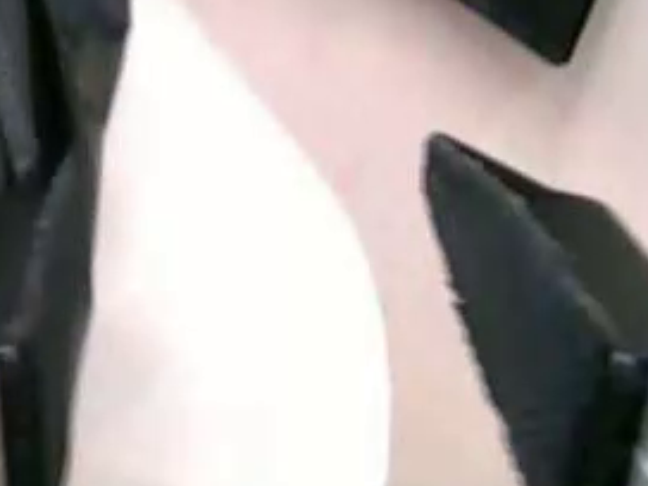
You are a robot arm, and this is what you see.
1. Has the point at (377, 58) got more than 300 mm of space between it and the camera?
yes
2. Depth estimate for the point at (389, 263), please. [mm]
approx. 611 mm
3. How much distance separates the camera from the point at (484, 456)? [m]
approx. 0.622 m
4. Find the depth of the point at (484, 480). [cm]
approx. 63.0 cm
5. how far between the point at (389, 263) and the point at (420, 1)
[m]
approx. 0.158 m
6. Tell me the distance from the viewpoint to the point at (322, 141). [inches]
approx. 23.9 in
